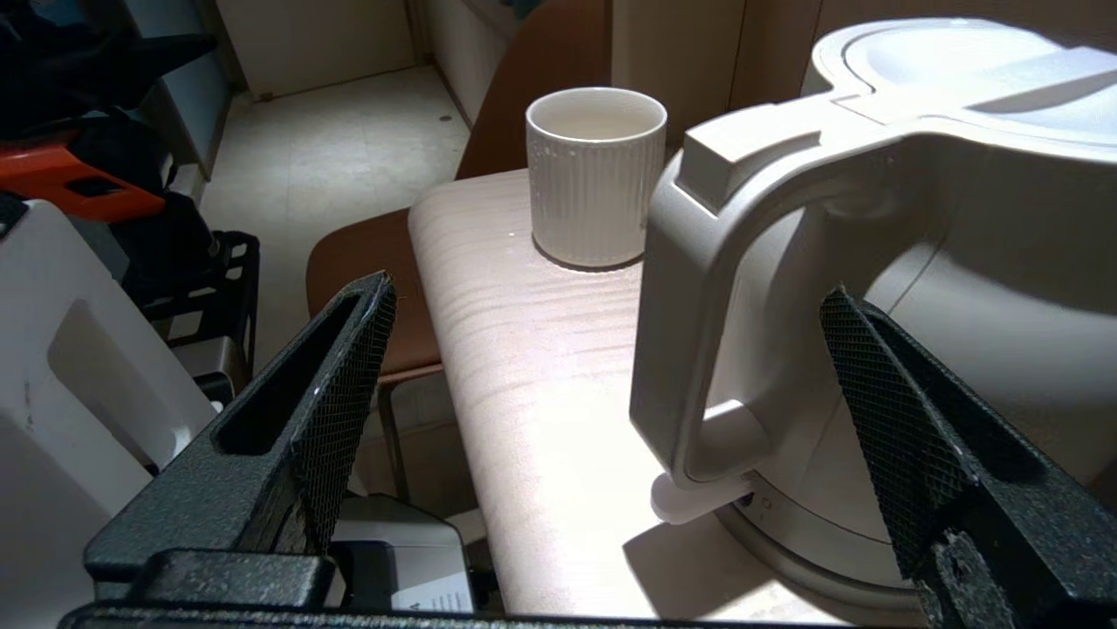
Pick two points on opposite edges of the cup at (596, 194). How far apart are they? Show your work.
Physical span ≈ 13.5 cm
Edge pixels: (596, 87), (596, 269)
Span in the image = 269 - 87 = 182 px
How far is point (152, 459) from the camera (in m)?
0.45
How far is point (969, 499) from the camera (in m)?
0.07
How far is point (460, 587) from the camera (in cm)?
76.2
